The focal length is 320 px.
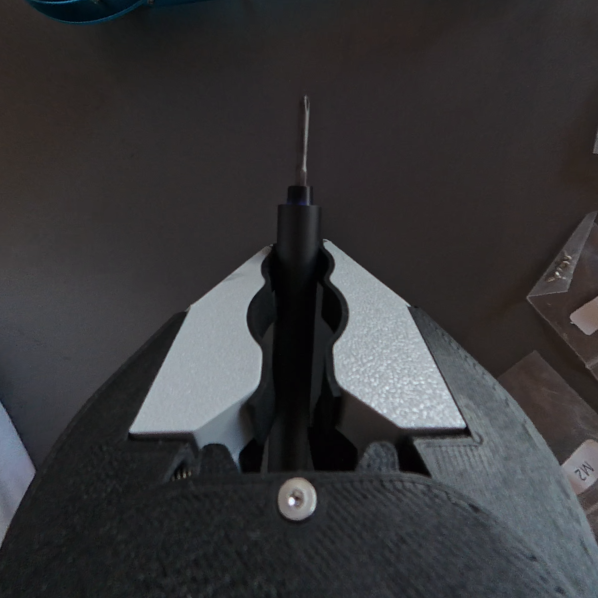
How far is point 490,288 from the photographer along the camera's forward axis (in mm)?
137

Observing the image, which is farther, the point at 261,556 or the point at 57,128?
the point at 57,128

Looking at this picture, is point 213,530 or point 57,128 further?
point 57,128

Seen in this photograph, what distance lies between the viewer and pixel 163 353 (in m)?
0.083

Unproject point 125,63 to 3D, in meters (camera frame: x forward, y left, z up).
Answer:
(0.174, 0.098, 0.134)

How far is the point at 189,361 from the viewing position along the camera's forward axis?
0.080m

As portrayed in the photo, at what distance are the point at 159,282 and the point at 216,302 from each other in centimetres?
8.8

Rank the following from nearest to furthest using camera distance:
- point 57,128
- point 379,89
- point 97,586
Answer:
point 97,586 < point 379,89 < point 57,128

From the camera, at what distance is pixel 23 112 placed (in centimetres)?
18.9

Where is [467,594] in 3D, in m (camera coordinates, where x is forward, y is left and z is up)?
(0.044, -0.022, -0.037)

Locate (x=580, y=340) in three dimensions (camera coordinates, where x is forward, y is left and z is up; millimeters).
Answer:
(130, -114, -16)

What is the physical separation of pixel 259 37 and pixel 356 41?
5.0 centimetres

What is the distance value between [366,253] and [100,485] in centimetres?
12.3

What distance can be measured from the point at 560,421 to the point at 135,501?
0.153m

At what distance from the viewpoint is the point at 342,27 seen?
147 mm

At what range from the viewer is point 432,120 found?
0.459 feet

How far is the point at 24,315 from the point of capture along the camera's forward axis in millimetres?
191

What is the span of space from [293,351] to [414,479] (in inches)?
2.75

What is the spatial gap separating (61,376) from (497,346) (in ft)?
0.732

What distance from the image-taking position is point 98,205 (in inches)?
7.06

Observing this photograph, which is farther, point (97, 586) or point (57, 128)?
point (57, 128)

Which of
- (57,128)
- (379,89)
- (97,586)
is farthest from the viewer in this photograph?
(57,128)

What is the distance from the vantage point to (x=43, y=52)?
18.5 centimetres
